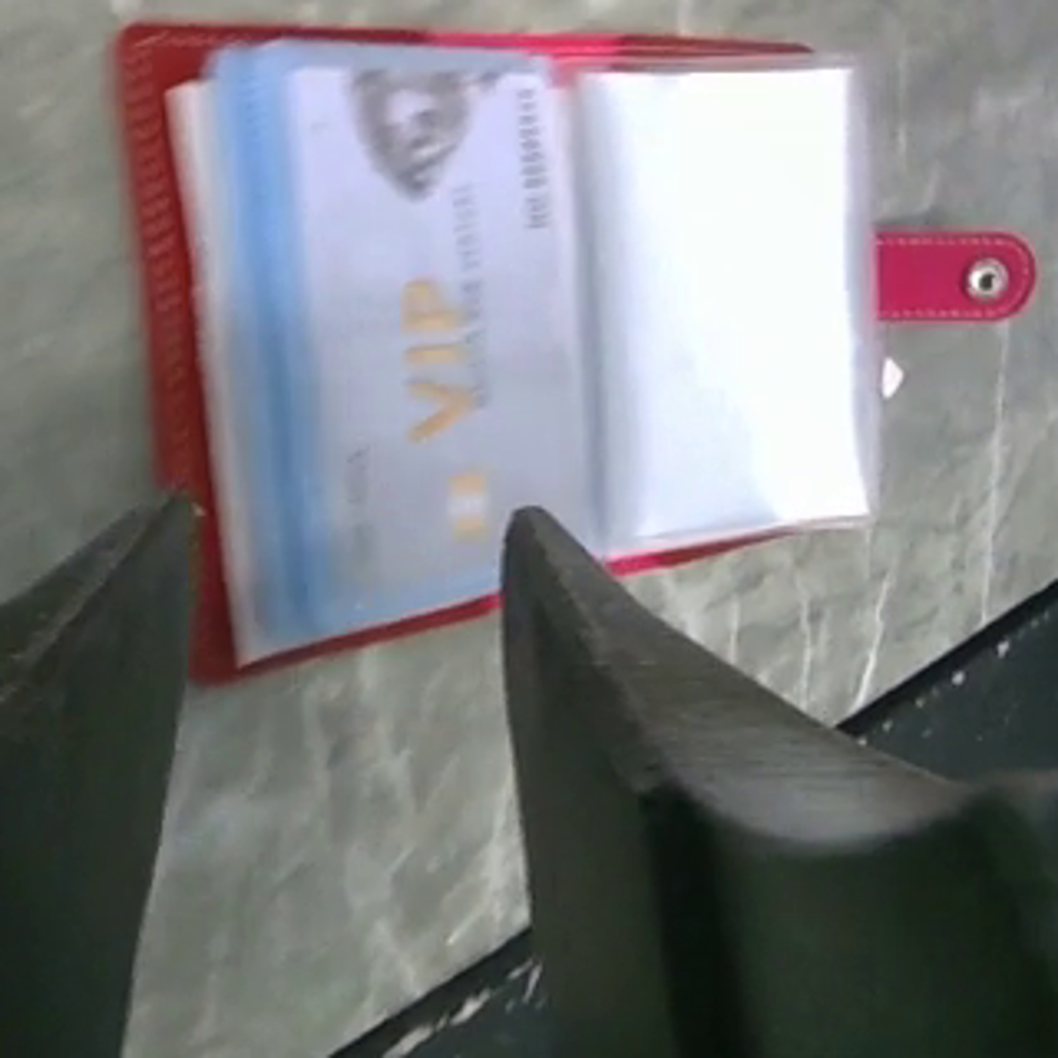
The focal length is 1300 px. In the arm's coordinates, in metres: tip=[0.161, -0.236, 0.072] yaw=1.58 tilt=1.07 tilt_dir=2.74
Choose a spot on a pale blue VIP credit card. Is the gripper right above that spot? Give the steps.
Pale blue VIP credit card: at (405, 173)
Going straight down, the gripper lands at: (117, 507)
Gap right in the picture ≈ 0.044 m
Gap up in the picture ≈ 0.056 m
Picture right, in the arm's axes = (cos(yaw), sin(yaw)) = (cos(1.58), sin(1.58)) = (-0.009, 1.000)
Picture up, in the arm's axes = (-sin(yaw), cos(yaw)) = (-1.000, -0.009)
Move = gap right * picture right + gap up * picture up = 0.044 * (-0.009, 1.000) + 0.056 * (-1.000, -0.009) = (-0.056, 0.043) m
Target = tip + move = (0.161, -0.236) + (-0.056, 0.043) = (0.105, -0.193) m
Length of the move = sqrt((-0.056)^2 + 0.043^2) = 0.071 m
Lined up (within 0.02 m)? 0.071 >= 0.02, so no
